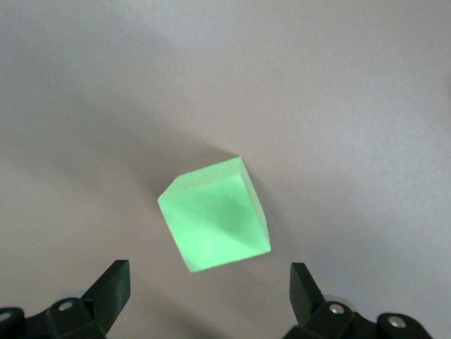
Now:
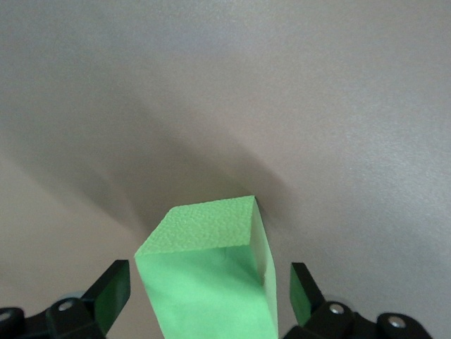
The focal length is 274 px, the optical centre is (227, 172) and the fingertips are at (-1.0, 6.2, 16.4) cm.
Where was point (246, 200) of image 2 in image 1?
[235, 160]
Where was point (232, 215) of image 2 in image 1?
[225, 169]
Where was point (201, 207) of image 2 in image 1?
[200, 170]
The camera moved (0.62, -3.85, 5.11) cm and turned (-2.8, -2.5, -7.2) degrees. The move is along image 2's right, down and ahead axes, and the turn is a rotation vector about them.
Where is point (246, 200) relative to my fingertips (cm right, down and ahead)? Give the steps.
In image 1: (235, 160)
Lens distortion: small
With the camera's turn undone = (235, 160) rotated by (2.8, 2.5, 7.2) degrees = (249, 148)
Parallax in y = 148 − 200 = -52 px
Pixels from centre = 148 − 172 = -24 px
Depth = (focal length × move down − pixels from centre × move ahead) / parallax = (274 × (-3.85) − (-24) × 5.11) / (-52) = (-1054.9 − (-122.64)) / (-52) = -932.26 / (-52) = 17.9 cm
Right of the camera = (x − centre x) × depth / focal length = (246 − 227) × 17.9 / 274 = 1.2 cm
Down from the camera = (y − centre y) × depth / focal length = (200 − 172) × 17.9 / 274 = 1.8 cm
Offset = (right, down, depth) − fingertips = (1.2, 1.8, 17.9) − (-1.0, 6.2, 16.4) = (2.2, -4.4, 1.5) cm
Would closing now pinch that exact spot? no
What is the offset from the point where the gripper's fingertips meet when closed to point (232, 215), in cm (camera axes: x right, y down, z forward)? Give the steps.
In image 1: (225, 169)
Lens distortion: small
With the camera's turn undone = (225, 169) rotated by (2.8, 2.5, 7.2) degrees = (238, 156)
Parallax in y = 156 − 215 = -59 px
Pixels from centre = 156 − 172 = -16 px
Depth = (focal length × move down − pixels from centre × move ahead) / parallax = (274 × (-3.85) − (-16) × 5.11) / (-59) = (-1054.9 − (-81.76)) / (-59) = -973.14 / (-59) = 16.5 cm
Right of the camera = (x − centre x) × depth / focal length = (232 − 227) × 16.5 / 274 = 0.3 cm
Down from the camera = (y − centre y) × depth / focal length = (215 − 172) × 16.5 / 274 = 2.6 cm
Offset = (right, down, depth) − fingertips = (0.3, 2.6, 16.5) − (-1.0, 6.2, 16.4) = (1.3, -3.6, 0.1) cm
Would closing now pinch that exact spot? no
